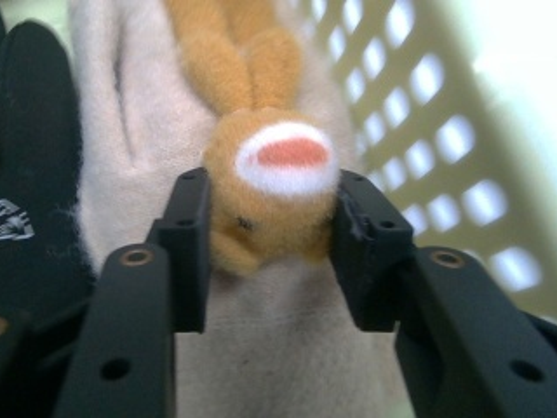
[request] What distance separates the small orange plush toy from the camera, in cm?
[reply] 8.9 cm.
